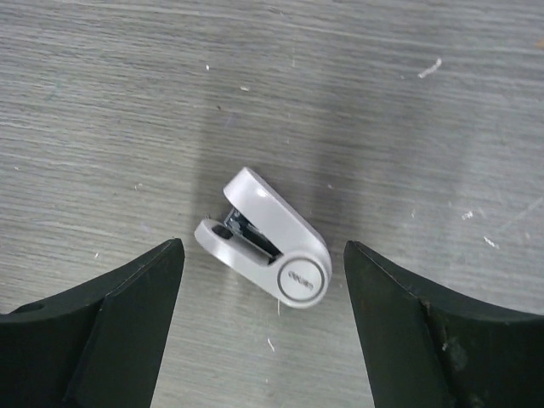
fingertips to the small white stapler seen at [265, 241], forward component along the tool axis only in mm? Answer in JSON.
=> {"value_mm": 5}
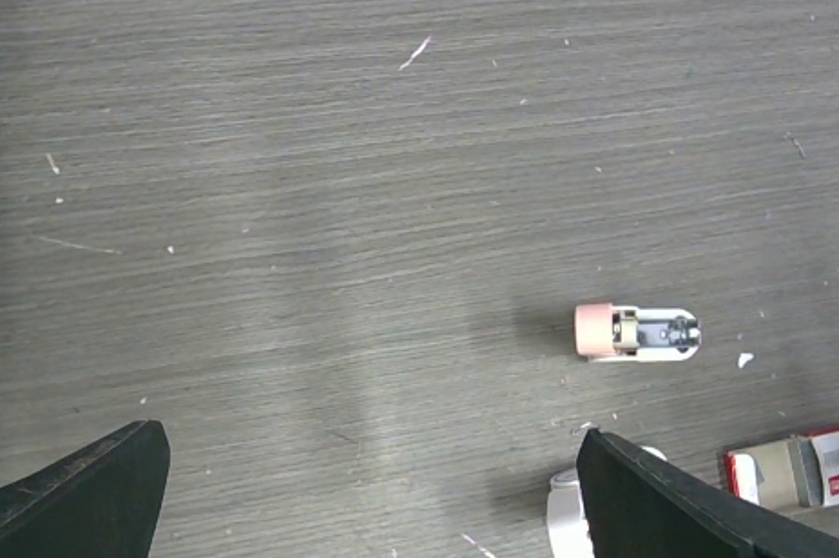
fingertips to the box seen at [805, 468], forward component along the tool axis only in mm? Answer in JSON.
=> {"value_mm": 114}
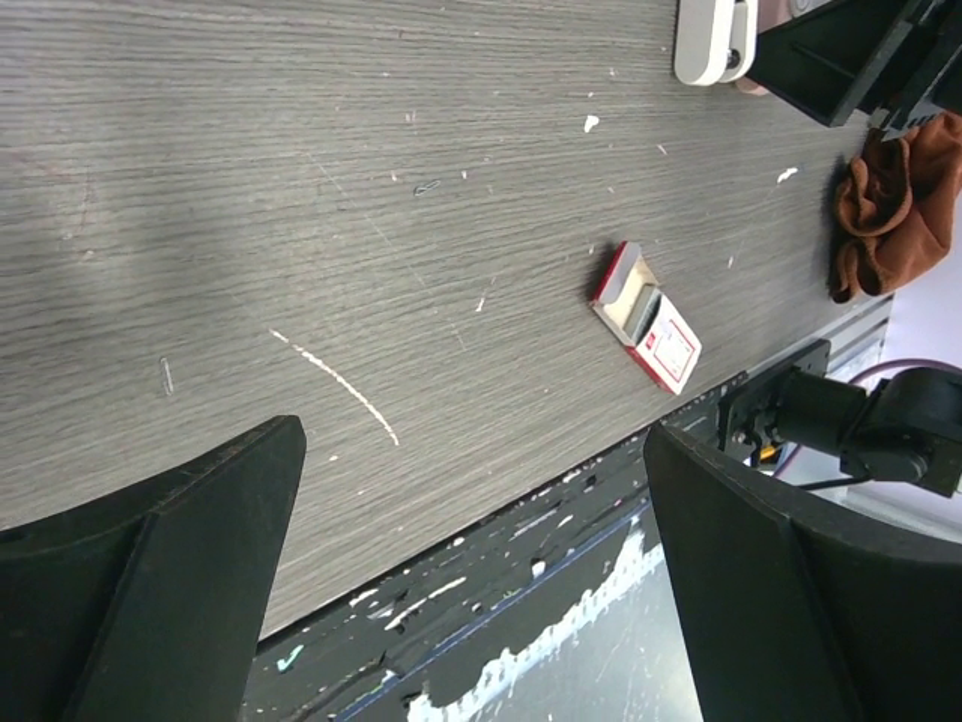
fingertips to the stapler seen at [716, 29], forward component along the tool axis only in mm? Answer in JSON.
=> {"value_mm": 236}
